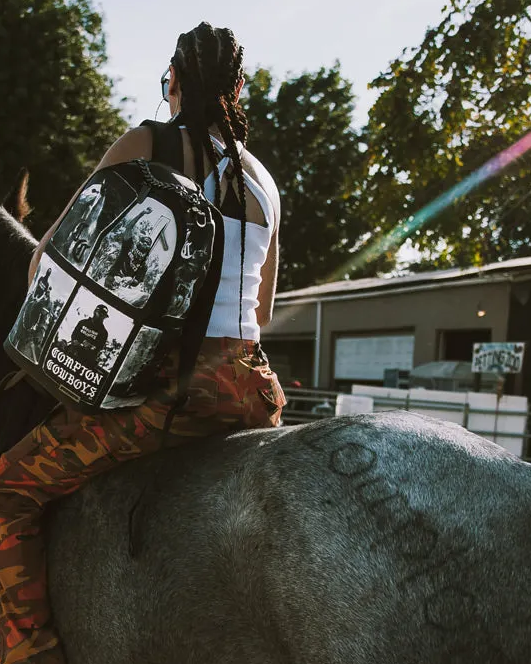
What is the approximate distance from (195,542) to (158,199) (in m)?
0.74

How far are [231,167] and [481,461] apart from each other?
3.16 ft

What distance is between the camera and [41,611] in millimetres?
2363

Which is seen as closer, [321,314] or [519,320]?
[519,320]

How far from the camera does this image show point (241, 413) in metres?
2.35

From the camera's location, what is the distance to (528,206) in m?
16.0

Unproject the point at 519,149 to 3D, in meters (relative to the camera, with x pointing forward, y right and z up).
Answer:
(13.70, 3.34, 2.40)

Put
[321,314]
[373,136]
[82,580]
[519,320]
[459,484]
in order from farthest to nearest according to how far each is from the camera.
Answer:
[321,314] > [519,320] > [373,136] > [82,580] > [459,484]

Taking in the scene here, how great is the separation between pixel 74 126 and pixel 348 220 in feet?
64.3

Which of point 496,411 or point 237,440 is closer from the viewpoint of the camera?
point 237,440

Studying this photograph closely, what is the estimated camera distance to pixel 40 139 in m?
22.1

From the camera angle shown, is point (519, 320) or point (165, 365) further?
point (519, 320)

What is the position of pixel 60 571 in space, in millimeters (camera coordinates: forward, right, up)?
(2394, -506, -591)

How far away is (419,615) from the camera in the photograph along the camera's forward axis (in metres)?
1.75

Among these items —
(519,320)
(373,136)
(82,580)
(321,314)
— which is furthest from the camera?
(321,314)

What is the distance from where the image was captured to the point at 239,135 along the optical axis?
102 inches

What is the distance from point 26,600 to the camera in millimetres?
2352

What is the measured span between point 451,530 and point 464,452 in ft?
0.65

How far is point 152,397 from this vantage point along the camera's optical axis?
2.30m

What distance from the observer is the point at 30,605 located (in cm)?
236

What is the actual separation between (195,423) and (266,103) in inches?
1602

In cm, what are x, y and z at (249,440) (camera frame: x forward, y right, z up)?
(219, -4, -24)

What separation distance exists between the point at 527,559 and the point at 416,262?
132 ft
